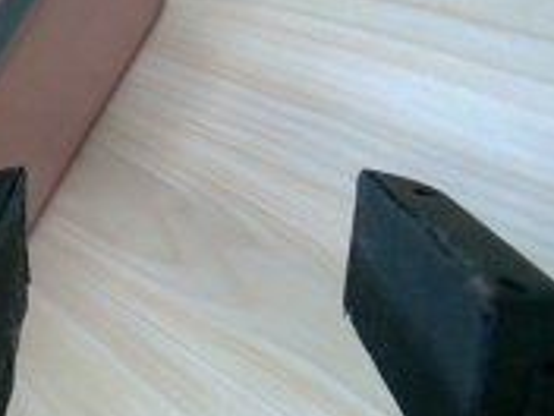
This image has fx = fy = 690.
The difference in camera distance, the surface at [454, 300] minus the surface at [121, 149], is -9.7 in.
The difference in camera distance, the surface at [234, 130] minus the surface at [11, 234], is 8.5 in.
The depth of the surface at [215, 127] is 12.1 in.
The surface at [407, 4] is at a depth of 11.3 in.
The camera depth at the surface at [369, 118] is 10.8 in.
